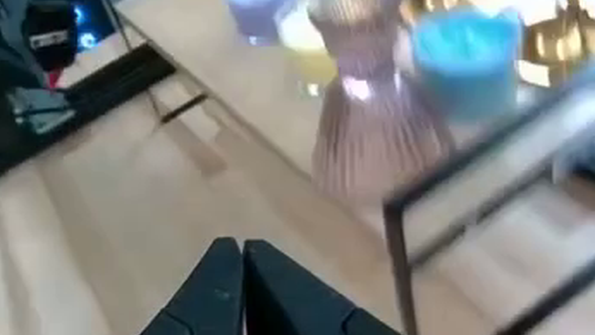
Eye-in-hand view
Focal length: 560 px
Q: I need to know if point [200, 286] is closer than 0.1 m to the camera.
A: Yes.
Q: Depth of point [355, 124] from the viewer?
A: 0.271 m.
Q: Which one is farther, camera-wise: point [31, 210] or point [353, 280]?
A: Point [31, 210].
Q: Give the depth of point [516, 43] relative to the camera.
A: 0.290 m.
Q: Which would the camera see as farther away: point [318, 93] or point [71, 60]?
A: Point [71, 60].
Q: How far is point [353, 280] away from point [71, 60]?
A: 0.327 m.
